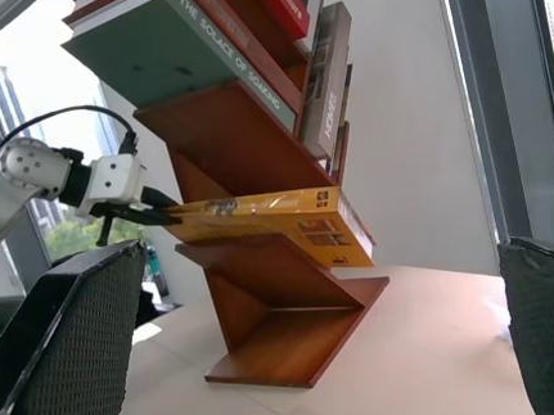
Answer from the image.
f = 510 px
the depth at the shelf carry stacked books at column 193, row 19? 486 mm
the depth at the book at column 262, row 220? 533 mm
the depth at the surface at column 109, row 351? 83 mm
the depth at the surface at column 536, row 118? 856 mm
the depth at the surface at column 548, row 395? 83 mm
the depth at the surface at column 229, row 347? 689 mm
